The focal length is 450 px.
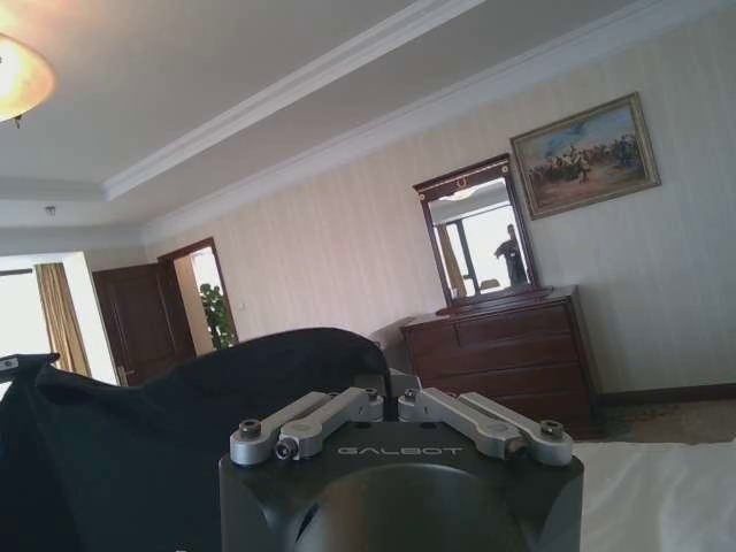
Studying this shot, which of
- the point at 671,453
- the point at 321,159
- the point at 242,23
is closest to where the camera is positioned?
the point at 671,453

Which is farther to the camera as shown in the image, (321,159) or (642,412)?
(321,159)

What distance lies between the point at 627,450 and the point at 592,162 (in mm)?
2197

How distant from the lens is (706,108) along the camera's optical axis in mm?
2617

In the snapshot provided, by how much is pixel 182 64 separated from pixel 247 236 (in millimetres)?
2246

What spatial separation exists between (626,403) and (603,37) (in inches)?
93.77

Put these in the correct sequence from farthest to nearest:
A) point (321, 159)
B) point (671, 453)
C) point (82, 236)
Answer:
point (82, 236) > point (321, 159) > point (671, 453)

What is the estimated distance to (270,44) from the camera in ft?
7.677

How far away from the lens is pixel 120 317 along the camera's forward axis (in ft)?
15.152

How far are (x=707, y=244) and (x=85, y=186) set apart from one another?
14.870ft

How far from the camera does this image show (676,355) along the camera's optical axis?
9.330 feet

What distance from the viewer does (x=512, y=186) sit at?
3163mm

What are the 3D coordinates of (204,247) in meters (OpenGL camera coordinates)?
(-1.679, 0.332, -4.750)

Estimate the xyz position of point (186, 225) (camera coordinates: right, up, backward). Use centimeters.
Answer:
(-189.8, 57.5, -483.9)

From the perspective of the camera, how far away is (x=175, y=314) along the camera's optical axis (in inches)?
200.18

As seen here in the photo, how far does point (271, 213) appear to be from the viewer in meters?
4.257

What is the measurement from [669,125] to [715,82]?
300 mm

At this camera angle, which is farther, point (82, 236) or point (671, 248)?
point (82, 236)

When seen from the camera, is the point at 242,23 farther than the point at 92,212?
No

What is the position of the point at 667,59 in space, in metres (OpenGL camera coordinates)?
(1.823, 1.320, -2.675)

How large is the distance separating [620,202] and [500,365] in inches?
51.25

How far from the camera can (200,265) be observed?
16.999 ft

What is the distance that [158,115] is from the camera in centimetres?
280.6
